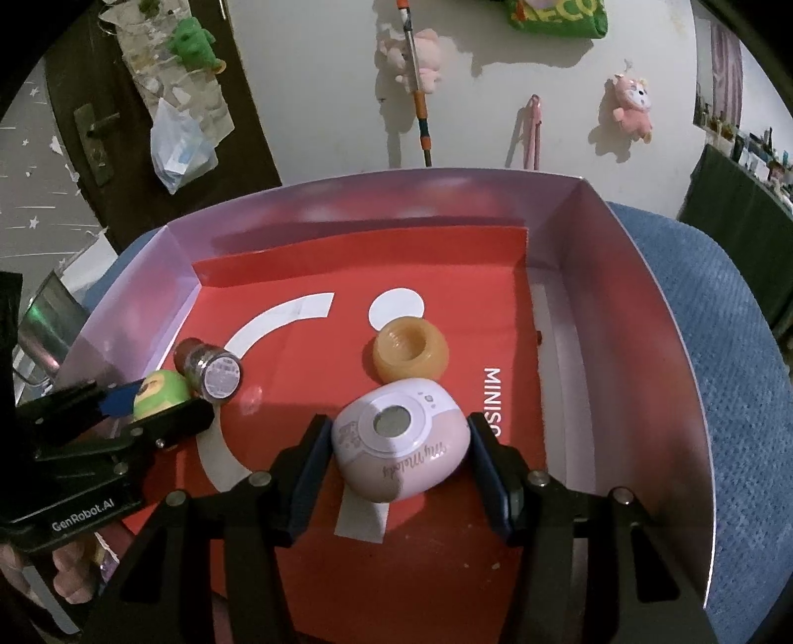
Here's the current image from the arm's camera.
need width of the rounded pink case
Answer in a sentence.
The width of the rounded pink case is 4.9cm.
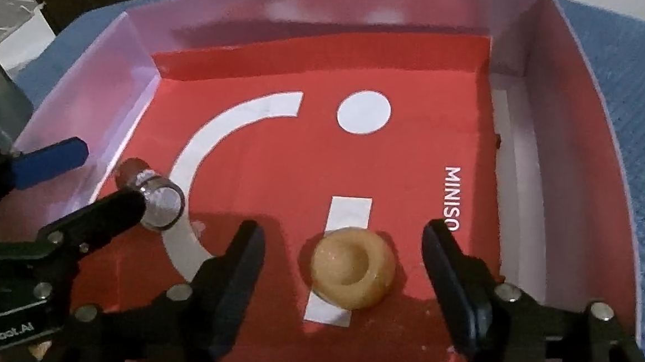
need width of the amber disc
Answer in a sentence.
The width of the amber disc is 3.6cm.
